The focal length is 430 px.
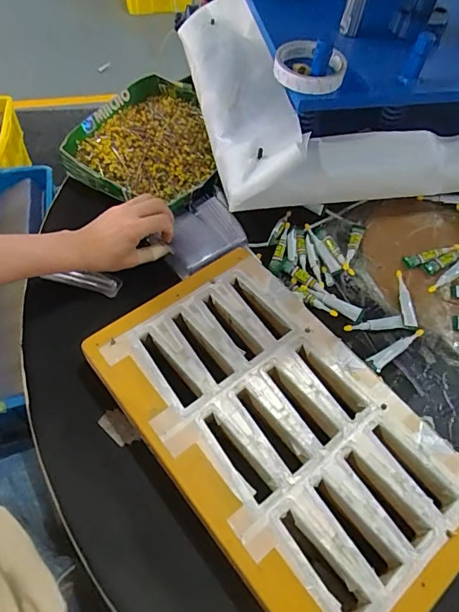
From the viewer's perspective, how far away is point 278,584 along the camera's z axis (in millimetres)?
355

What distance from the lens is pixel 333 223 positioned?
0.627 meters

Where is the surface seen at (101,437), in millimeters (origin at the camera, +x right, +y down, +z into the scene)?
(-133, 136, 447)

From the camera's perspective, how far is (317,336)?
491mm

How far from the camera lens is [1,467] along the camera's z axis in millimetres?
496

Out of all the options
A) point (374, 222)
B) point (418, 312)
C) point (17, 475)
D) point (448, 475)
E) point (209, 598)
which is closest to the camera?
point (209, 598)

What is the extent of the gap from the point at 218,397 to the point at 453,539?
0.245 meters

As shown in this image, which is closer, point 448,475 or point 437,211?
point 448,475

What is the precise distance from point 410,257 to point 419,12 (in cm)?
38.5

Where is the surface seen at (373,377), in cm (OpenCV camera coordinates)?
(15.4, 7.7, 46.4)

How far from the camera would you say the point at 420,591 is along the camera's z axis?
362mm

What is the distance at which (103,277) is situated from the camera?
1.752 feet

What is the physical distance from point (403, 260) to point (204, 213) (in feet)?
0.921

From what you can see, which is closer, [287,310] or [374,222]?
[287,310]

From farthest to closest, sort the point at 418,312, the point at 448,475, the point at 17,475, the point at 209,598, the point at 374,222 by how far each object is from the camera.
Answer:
the point at 374,222
the point at 418,312
the point at 17,475
the point at 448,475
the point at 209,598

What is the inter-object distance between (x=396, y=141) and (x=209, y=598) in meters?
0.589

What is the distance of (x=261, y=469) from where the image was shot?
1.337 feet

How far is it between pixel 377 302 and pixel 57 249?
398 millimetres

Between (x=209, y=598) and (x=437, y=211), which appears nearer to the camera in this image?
(x=209, y=598)

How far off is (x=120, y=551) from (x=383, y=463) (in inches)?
10.20

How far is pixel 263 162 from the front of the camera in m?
0.552

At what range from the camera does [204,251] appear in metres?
0.536

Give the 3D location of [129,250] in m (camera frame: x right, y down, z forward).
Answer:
(-0.116, -0.064, 0.505)
